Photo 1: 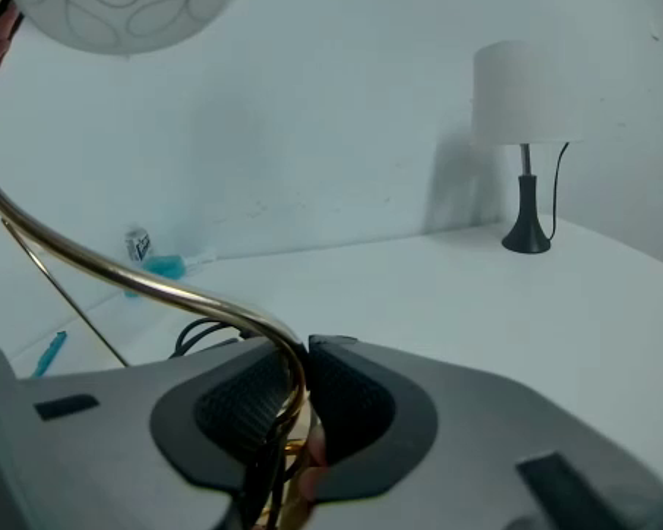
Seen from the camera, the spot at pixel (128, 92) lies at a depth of 41 centimeters.
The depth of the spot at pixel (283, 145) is 48 centimeters.
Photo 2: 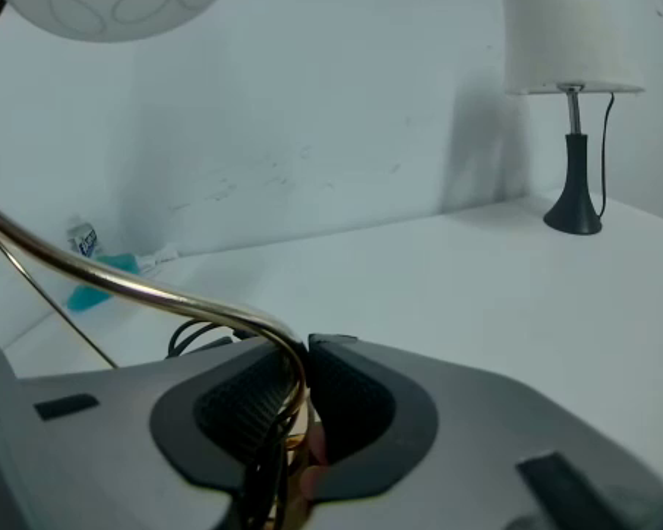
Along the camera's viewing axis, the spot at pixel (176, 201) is 40 centimeters out.
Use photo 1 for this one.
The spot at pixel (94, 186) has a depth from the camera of 37 centimeters.
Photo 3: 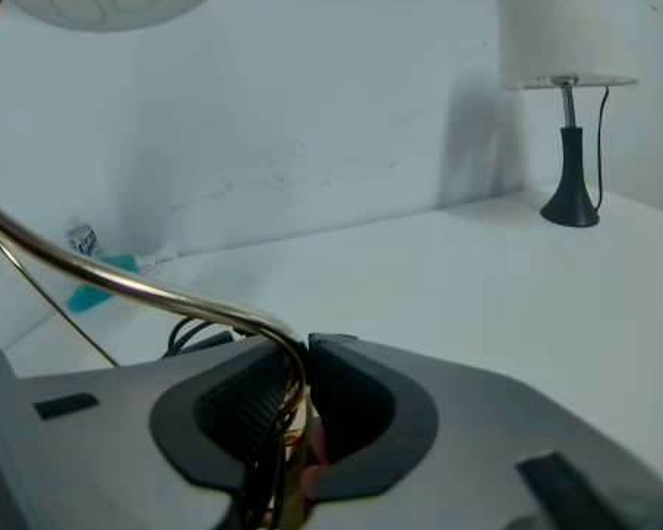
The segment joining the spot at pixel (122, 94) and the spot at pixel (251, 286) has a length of 55 centimeters.
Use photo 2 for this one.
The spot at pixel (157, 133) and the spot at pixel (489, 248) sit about 64 centimeters from each other.
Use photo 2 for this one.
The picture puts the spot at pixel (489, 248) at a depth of 27 centimeters.
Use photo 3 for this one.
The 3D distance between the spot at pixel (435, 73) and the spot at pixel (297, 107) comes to 26 centimeters.
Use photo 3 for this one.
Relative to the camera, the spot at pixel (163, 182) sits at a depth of 38 centimeters.
